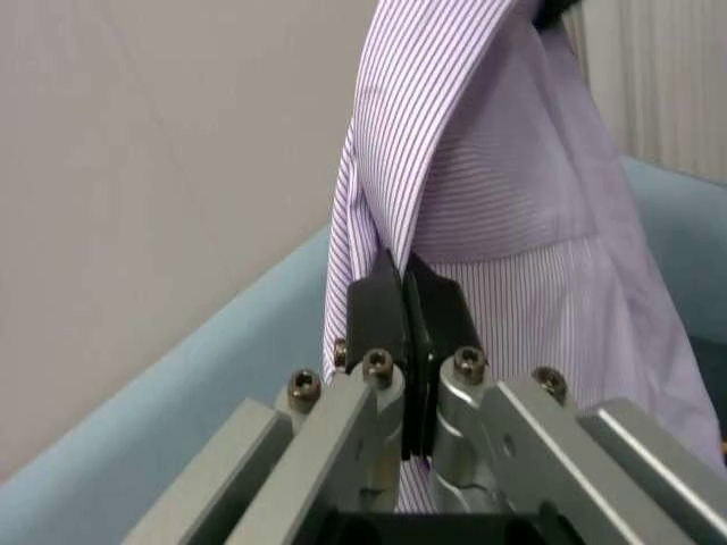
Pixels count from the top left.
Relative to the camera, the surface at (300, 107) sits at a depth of 755 mm.
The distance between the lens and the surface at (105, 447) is 547 mm.
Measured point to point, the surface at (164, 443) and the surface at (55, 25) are 507 mm apart.
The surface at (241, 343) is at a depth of 620 mm.
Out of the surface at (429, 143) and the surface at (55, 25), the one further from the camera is the surface at (55, 25).
